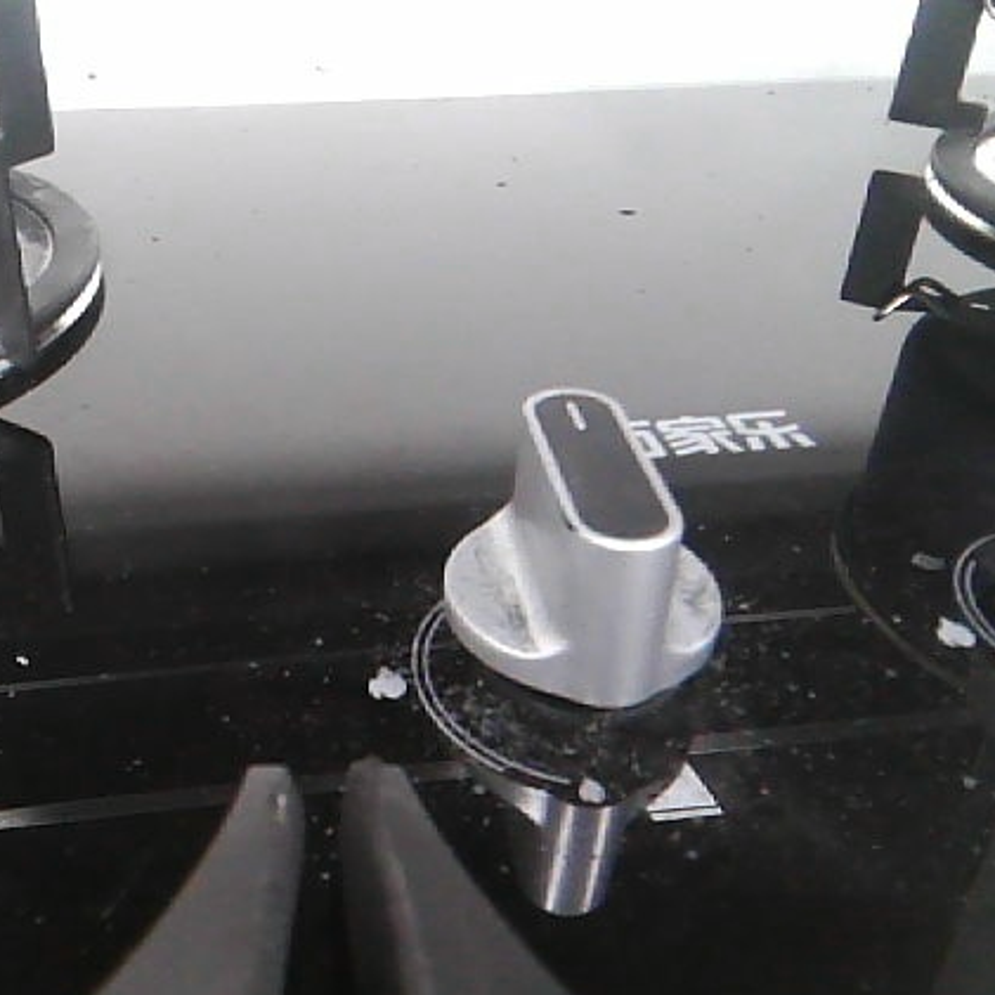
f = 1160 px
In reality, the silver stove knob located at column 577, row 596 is 3.7cm wide.
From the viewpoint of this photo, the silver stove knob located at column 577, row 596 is 16.3cm away.
